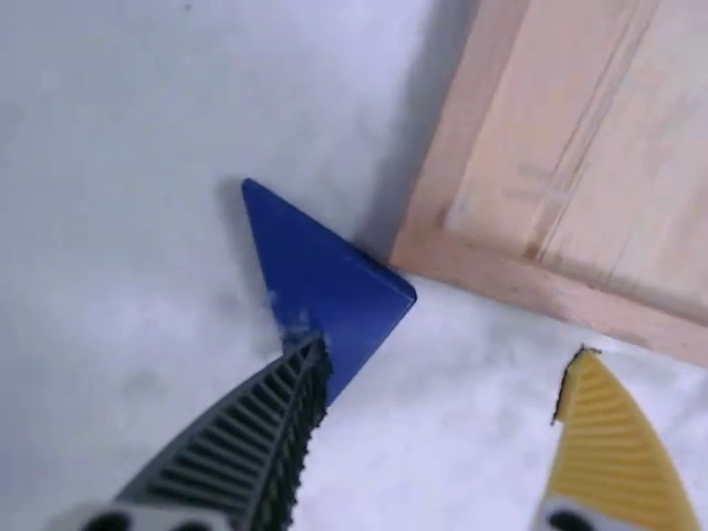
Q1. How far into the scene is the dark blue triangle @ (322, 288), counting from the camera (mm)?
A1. 120 mm.

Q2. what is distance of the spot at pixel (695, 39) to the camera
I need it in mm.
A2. 106 mm.

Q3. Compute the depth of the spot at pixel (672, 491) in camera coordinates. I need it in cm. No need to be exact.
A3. 8 cm.

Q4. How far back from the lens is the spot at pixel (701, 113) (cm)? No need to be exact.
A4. 11 cm.

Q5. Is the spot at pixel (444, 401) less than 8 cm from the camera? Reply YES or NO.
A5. NO.

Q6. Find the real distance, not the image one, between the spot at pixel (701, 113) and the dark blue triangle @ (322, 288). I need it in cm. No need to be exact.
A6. 9 cm.

